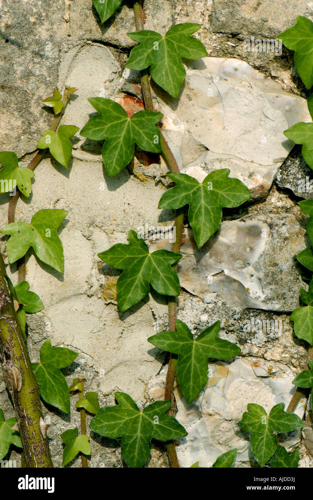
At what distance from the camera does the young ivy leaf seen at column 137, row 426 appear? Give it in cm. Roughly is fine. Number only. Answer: 29
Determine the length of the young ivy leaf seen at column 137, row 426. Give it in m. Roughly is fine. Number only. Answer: 0.05
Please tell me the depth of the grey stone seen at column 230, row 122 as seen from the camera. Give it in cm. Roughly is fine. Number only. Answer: 30
